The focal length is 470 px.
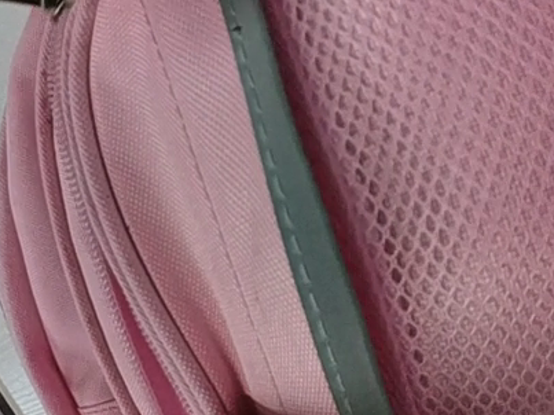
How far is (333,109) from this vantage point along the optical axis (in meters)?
0.071

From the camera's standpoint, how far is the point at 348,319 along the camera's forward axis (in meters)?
0.072

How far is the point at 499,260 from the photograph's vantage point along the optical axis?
0.072m

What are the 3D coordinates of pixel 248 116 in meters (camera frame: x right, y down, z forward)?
(-0.004, -0.014, 0.074)

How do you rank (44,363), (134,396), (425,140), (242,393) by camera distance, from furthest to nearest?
(44,363) > (134,396) > (242,393) > (425,140)

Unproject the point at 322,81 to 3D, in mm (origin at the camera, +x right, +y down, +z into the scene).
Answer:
(7, -19, 70)

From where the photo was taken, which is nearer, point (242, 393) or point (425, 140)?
point (425, 140)

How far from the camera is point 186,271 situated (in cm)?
9.5

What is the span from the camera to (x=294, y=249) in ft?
0.240

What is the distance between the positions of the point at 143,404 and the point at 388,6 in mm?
107

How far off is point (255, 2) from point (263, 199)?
32 mm

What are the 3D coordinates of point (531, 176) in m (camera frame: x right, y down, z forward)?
(0.042, -0.005, 0.070)

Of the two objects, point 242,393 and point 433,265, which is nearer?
point 433,265

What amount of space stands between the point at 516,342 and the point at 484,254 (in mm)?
18

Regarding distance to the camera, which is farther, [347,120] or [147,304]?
[147,304]

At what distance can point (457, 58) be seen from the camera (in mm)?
68

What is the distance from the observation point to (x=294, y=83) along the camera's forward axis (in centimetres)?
7.1

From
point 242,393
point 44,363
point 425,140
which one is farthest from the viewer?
point 44,363

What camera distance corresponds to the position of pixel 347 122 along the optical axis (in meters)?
0.071

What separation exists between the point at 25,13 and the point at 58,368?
0.570 ft

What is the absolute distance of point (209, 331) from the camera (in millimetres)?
96

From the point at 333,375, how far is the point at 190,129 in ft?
0.159

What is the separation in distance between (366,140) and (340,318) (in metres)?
0.028
